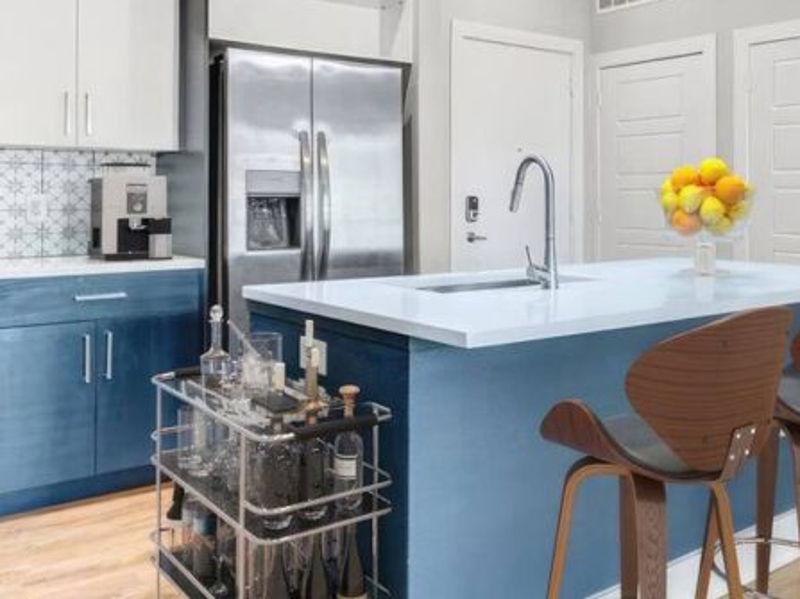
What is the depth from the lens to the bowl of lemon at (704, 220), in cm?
299.0
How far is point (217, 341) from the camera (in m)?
2.24
